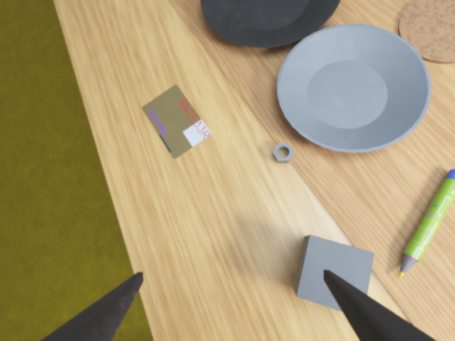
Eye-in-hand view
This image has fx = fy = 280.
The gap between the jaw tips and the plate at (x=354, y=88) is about 10.4 in.
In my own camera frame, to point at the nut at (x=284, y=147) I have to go up.
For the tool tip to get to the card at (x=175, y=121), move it 2.7 in left, 3.3 in up and 8.6 in forward.
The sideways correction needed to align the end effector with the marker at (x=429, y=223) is 7.0 in right.
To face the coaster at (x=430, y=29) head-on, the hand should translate 8.7 in right and 7.3 in up.
